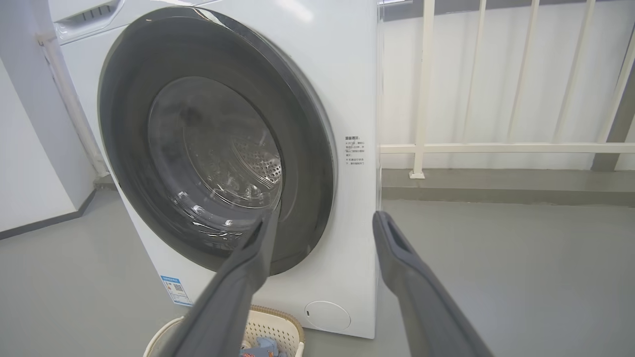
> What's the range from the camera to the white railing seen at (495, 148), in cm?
102.7cm
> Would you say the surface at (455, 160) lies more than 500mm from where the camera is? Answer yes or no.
yes
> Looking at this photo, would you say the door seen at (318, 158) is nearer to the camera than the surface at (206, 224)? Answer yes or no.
yes
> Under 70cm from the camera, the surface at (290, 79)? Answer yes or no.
yes
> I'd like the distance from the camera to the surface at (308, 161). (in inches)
13.7in
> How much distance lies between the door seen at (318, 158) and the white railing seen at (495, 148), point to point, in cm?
104.1cm
